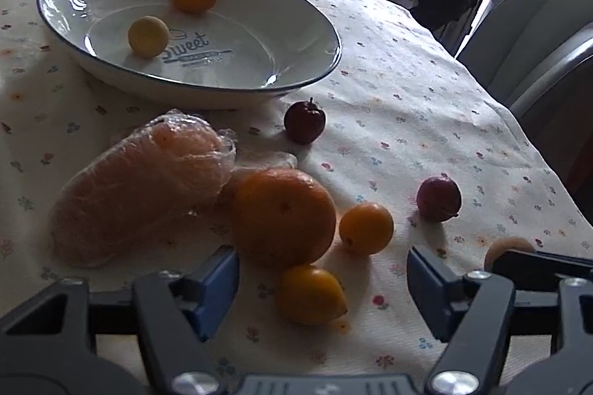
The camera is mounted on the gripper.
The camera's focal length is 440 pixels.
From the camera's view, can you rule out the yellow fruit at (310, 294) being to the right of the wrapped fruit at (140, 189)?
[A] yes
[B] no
B
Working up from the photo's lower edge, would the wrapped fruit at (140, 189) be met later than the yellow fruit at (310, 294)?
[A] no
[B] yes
B
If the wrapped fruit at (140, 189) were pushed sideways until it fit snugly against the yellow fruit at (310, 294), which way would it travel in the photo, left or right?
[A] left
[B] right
B
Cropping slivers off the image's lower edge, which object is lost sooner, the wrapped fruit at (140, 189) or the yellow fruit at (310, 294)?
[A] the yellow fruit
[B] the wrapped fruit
A
